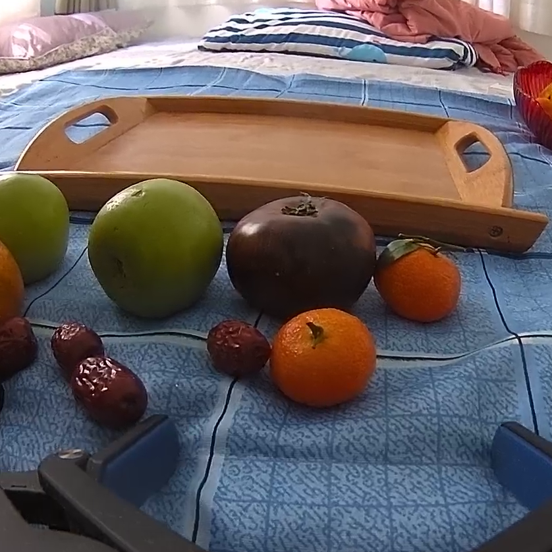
Measured in real life, the narrower of the small orange fruit at x=323, y=352 and the brown round fruit at x=239, y=349 is the brown round fruit.
Toward the dark purple fruit at x=298, y=254, the brown round fruit at x=239, y=349 must move in the image in this vertical direction: up.
toward the wooden tray at x=396, y=165, the camera-relative depth direction for the smaller green apple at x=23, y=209: farther
Horizontally in the image, the smaller green apple is, relative to the brown round fruit at x=239, y=349, to the left.
The side of the image the small orange fruit at x=323, y=352 must move toward to reach the brown round fruit at x=239, y=349 is the left.
For the dark purple fruit at x=298, y=254 versus the small orange fruit at x=323, y=352 in the camera frame, the vertical direction is up.
